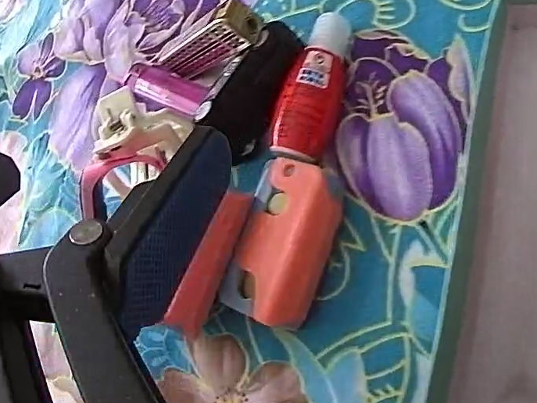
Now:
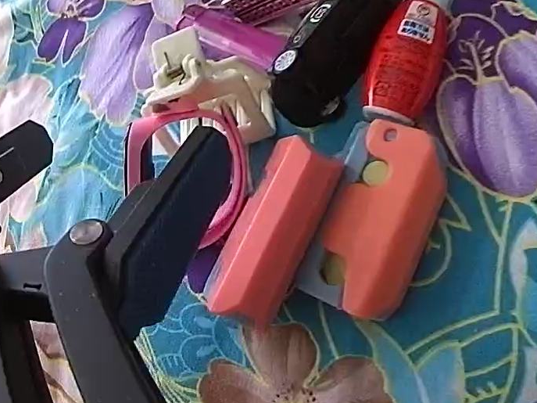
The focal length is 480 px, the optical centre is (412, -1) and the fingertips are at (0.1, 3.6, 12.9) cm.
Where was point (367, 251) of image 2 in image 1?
[270, 270]
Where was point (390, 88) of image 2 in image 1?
[290, 129]
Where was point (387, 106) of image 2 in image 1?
[288, 145]
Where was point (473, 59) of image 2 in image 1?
[368, 99]
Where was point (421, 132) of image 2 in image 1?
[316, 167]
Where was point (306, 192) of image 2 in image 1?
[222, 222]
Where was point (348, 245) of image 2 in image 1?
[256, 265]
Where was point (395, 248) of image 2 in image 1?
[292, 267]
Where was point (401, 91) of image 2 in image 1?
[299, 132]
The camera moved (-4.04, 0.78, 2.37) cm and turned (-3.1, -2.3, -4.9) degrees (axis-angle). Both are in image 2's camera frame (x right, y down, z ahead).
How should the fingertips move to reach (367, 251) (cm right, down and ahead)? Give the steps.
In image 1: (270, 270)
Lens distortion: too large to triangulate
Depth by eye: about 14.0 cm
Right of the camera: about -1.4 cm
Down from the camera: about 8.2 cm
Offset = (right, down, depth) - fingertips = (-1.4, 8.2, 14.0) - (0.1, 3.6, 12.9) = (-1.5, 4.6, 1.1) cm
Between the fingers? no
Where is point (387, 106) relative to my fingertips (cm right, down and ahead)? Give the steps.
In image 1: (288, 145)
Lens distortion: too large to triangulate
Depth by eye: about 17.4 cm
Right of the camera = (x - centre x) * depth / focal length = (387 - 412) * 17.4 / 480 = -0.9 cm
Down from the camera = (y - centre y) * depth / focal length = (106 - (-1)) * 17.4 / 480 = 3.9 cm
Offset = (right, down, depth) - fingertips = (-0.9, 3.9, 17.4) - (0.1, 3.6, 12.9) = (-1.0, 0.3, 4.5) cm
Between the fingers? no
